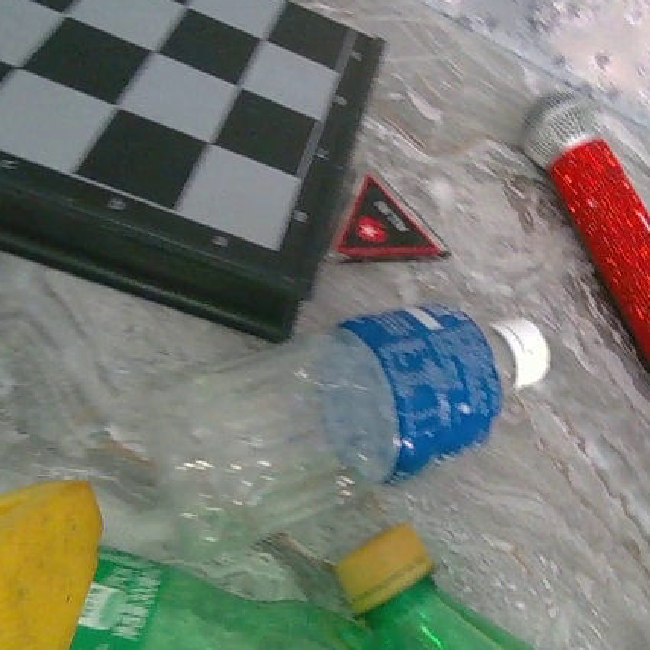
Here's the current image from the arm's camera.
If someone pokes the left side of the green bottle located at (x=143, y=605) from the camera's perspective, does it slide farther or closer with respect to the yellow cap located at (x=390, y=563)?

Closer.

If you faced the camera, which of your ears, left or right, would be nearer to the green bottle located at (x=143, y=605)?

Right.

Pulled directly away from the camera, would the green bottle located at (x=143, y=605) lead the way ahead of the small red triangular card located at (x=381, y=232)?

No.

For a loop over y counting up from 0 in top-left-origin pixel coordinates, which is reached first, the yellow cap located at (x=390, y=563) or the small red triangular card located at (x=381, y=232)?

The small red triangular card.

